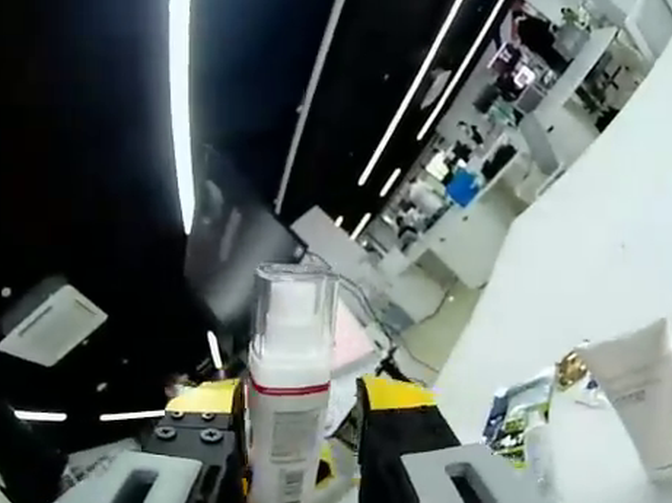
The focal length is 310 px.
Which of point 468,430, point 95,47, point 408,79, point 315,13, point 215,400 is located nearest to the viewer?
point 215,400

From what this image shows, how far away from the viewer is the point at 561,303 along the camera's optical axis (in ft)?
1.45

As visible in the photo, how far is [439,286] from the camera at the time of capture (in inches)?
150.10

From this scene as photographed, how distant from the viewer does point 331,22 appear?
2200mm

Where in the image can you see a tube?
[643, 398]

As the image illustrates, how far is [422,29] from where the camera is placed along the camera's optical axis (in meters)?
3.46

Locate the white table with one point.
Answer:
(655,187)

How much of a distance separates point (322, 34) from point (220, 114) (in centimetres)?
124.5

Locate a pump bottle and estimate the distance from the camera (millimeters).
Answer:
(287,391), 98 millimeters

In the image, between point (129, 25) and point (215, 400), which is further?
point (129, 25)

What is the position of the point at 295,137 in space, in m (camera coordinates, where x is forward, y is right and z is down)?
(3.311, -0.442, -1.288)

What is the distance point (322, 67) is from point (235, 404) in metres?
3.27

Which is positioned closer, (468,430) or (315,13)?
(468,430)

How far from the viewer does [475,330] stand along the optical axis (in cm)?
71.1

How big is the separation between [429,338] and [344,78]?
3.02 m

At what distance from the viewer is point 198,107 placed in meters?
2.04

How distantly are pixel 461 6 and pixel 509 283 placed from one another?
5.08 metres

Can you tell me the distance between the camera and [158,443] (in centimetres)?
6.5

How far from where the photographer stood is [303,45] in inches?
92.16

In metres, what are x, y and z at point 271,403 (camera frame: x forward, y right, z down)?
(0.097, -0.021, 0.053)
